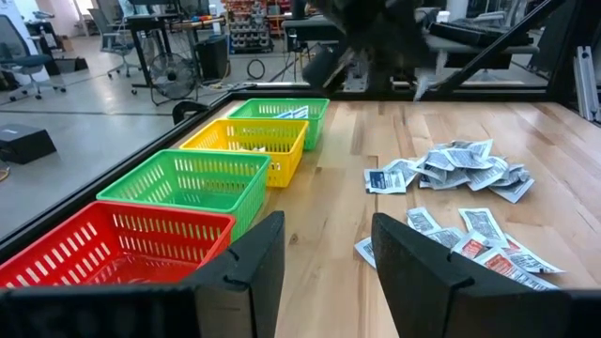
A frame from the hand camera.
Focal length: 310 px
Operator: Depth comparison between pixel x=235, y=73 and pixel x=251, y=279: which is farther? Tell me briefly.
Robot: Pixel x=235, y=73 is farther.
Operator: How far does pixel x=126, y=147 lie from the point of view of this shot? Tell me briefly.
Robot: Its depth is about 8.2 feet.
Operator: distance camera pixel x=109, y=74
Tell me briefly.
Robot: Pixel x=109, y=74 sits about 15.9 feet away.
